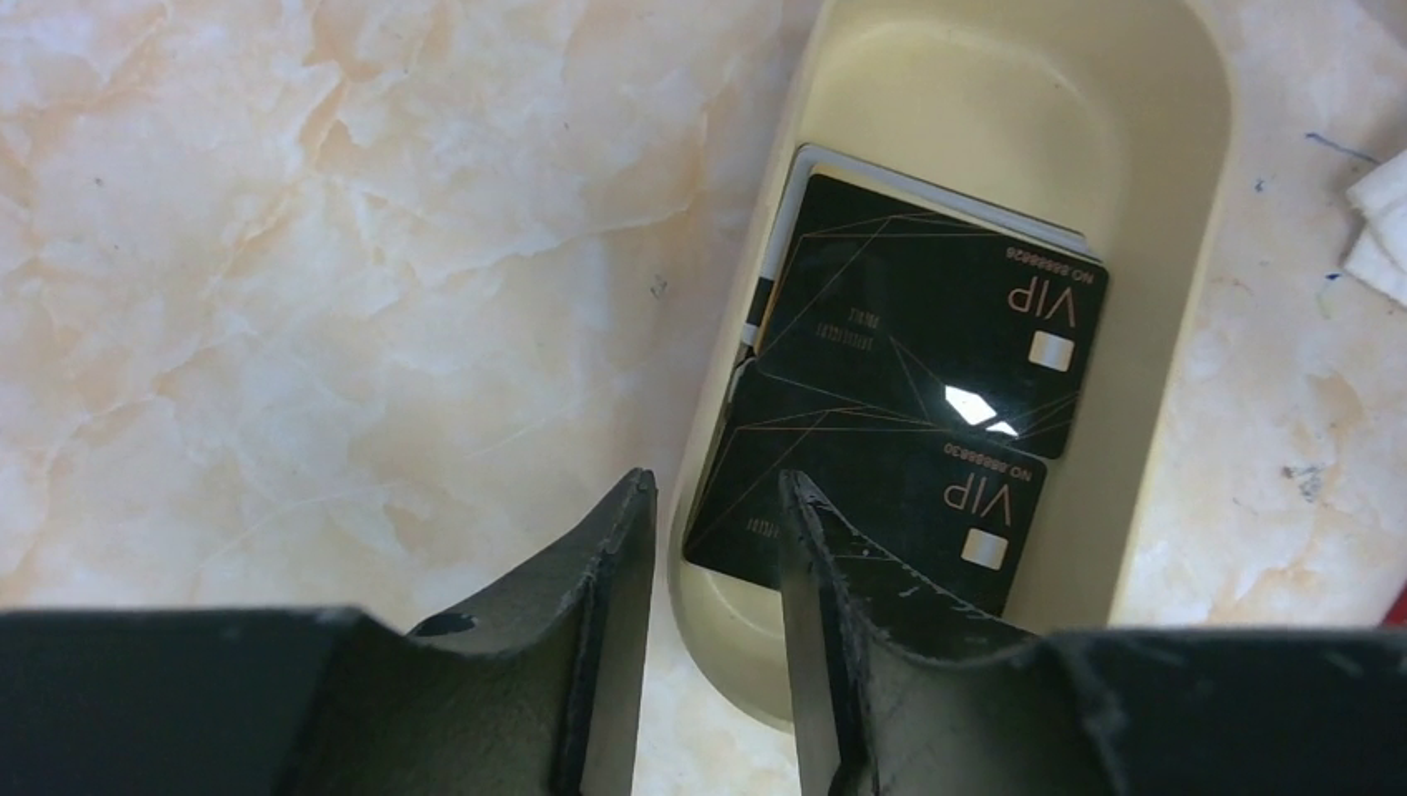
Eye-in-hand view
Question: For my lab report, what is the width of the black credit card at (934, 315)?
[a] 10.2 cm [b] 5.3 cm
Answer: b

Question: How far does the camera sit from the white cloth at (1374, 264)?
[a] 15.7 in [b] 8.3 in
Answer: b

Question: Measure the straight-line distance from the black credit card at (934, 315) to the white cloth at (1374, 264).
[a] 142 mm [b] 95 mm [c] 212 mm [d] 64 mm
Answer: a

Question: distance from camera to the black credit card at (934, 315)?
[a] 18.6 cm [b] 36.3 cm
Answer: a

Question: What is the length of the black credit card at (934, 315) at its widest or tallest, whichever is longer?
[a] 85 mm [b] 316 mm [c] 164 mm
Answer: a

